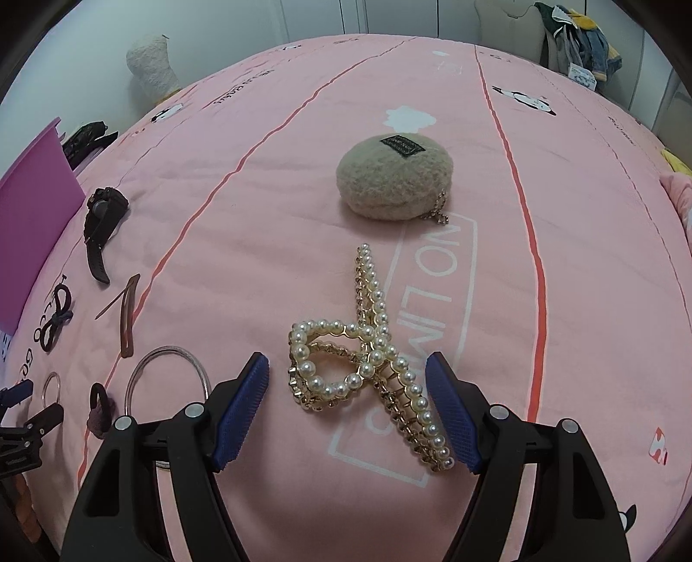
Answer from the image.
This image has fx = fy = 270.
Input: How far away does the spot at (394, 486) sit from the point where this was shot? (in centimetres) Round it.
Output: 9 centimetres
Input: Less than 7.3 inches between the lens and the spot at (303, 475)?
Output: yes
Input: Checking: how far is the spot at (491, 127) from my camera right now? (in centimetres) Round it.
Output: 23 centimetres
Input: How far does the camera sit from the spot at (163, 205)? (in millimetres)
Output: 205 millimetres
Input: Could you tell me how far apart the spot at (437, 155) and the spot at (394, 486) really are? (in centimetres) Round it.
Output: 17 centimetres
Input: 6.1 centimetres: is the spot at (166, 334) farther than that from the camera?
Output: yes
